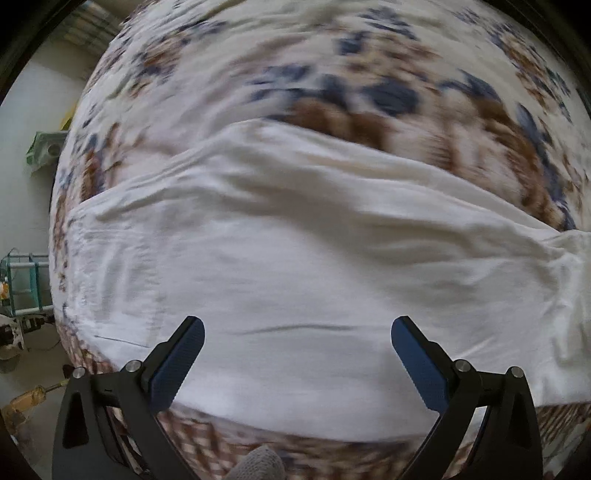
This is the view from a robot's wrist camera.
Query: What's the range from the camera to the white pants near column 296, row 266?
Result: 151 mm.
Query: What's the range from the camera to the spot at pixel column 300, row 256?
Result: 151 mm.
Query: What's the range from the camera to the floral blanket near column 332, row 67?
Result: 153 mm.
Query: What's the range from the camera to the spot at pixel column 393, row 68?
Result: 141 mm.
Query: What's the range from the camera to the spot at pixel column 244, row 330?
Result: 154 mm.
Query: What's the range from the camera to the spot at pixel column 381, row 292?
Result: 139 mm.
